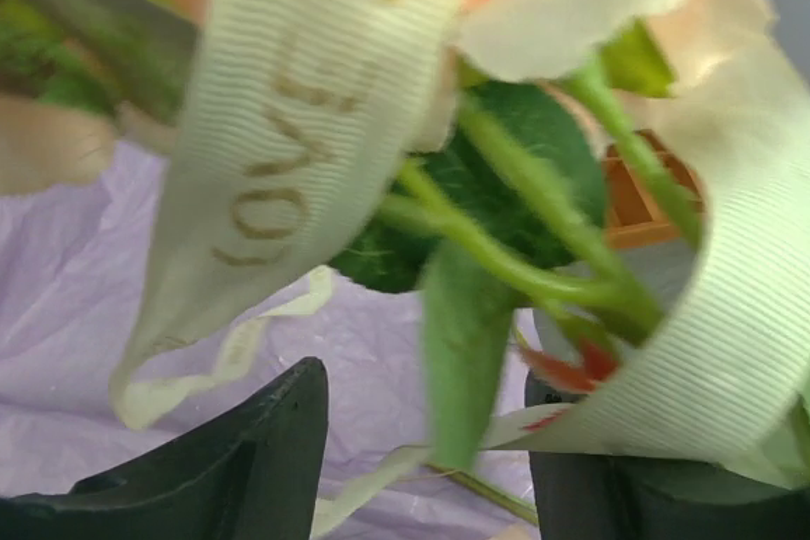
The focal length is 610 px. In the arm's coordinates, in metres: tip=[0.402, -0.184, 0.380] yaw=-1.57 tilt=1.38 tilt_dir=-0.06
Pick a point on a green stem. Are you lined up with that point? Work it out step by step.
Green stem: pixel (587, 86)
Spot straight below the gripper: (422, 369)
Gap right in the picture ≈ -0.003 m
Gap up in the picture ≈ 0.007 m
Picture right, in the arm's axes = (cos(yaw), sin(yaw)) = (cos(-1.57), sin(-1.57)) = (0.001, -1.000)
Picture up, in the arm's axes = (-sin(yaw), cos(yaw)) = (1.000, 0.001)
Move = gap right × picture right + gap up × picture up = -0.003 × (0.001, -1.000) + 0.007 × (1.000, 0.001) = (0.007, 0.003) m
Goal = tip + move = (0.402, -0.184) + (0.007, 0.003) = (0.409, -0.181) m
Distance to move = √(0.007² + 0.003²) = 0.008 m
Lined up (within 0.02 m)? 0.008 < 0.02, so yes
